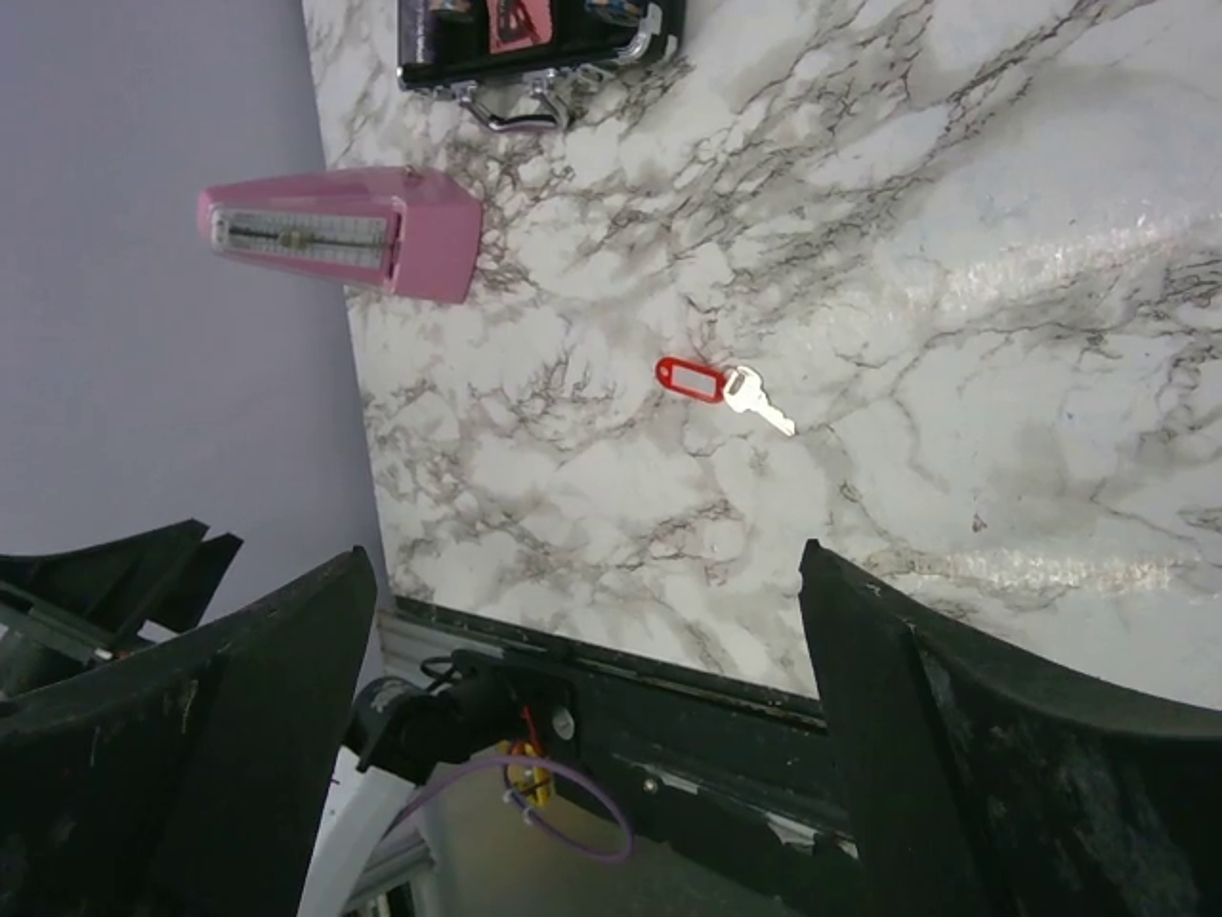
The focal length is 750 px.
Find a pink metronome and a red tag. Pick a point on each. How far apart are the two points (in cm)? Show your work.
Pink metronome: at (388, 228), depth ~ 59.6 cm
Red tag: at (694, 381), depth ~ 47.1 cm
Gap in the image plane ~ 26.7 cm
Depth gap = 59.6 - 47.1 = 12.5 cm
Total distance = sqrt(gap in the image plane**2 + depth gap**2) = sqrt(26.7**2 + 12.5**2) = 29.5 cm
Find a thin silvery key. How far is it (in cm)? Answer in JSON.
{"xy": [745, 386], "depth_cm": 44.5}
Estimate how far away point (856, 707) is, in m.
0.11
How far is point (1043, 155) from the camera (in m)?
0.31
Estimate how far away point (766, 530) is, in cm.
44.9
